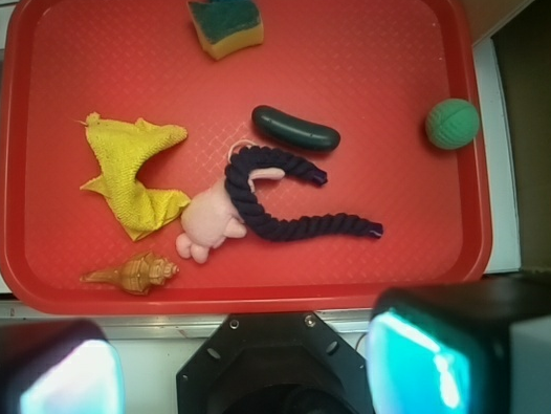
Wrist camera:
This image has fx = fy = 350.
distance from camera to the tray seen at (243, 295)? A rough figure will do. approx. 28 centimetres
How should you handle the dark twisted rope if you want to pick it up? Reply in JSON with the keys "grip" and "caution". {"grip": "pinch one strand firmly and lift slowly", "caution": "it lies over a soft pink toy, which may be dragged along"}
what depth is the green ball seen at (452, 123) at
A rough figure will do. approx. 28 centimetres
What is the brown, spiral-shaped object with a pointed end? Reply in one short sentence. It looks like a seashell.
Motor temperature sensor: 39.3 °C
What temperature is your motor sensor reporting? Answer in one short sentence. My motor temperature sensor reads 39.3 °C.
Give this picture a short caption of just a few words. Assorted small objects on a red tray
